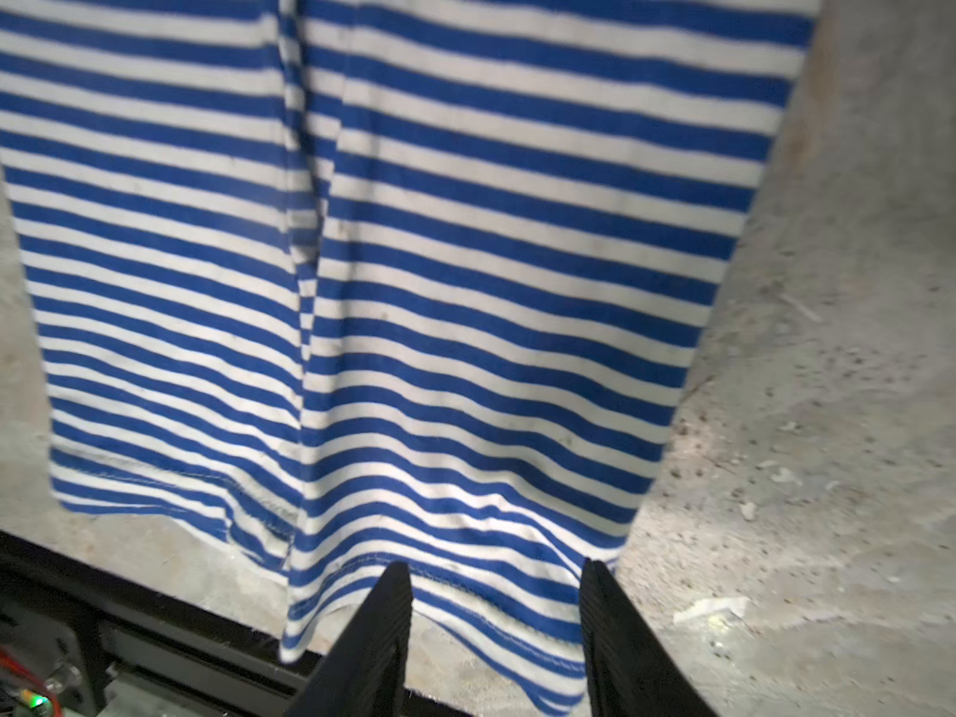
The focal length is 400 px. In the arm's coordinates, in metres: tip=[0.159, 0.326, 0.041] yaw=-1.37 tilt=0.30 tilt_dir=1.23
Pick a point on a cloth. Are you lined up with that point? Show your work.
Cloth: pixel (380, 225)
Where the gripper would land: (515, 492)
Error right in the image ≈ -0.036 m
Error up in the image ≈ 0.075 m
Image right, in the arm's axes = (cos(yaw), sin(yaw)) = (cos(-1.37), sin(-1.37)) = (0.199, -0.980)
Image up, in the arm's axes = (-sin(yaw), cos(yaw)) = (0.980, 0.199)
Move = error right * image right + error up * image up = -0.036 * (0.199, -0.980) + 0.075 * (0.980, 0.199) = (0.066, 0.050) m
New position = tip + move = (0.159, 0.326) + (0.066, 0.050) = (0.225, 0.376) m
Distance to move = sqrt(0.066^2 + 0.050^2) = 0.083 m
Lined up (within 0.02 m)? 0.083 >= 0.02, so no
